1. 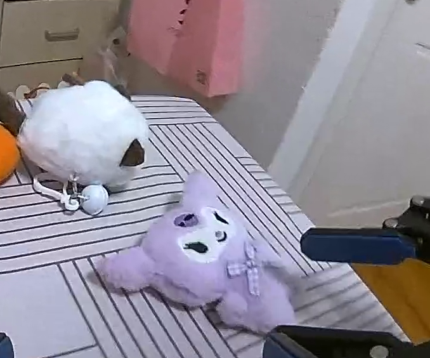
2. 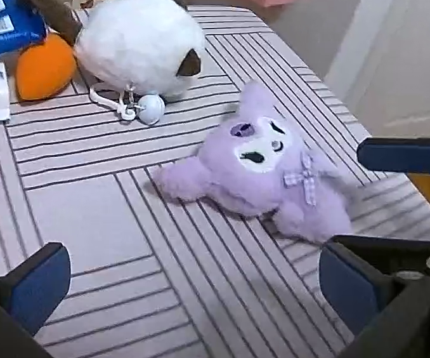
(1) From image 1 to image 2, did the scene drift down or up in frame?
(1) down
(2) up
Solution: 2
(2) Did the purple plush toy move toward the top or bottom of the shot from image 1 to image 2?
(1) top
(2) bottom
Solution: 1
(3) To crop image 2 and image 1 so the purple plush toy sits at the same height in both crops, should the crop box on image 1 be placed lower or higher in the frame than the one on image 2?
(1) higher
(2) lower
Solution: 2
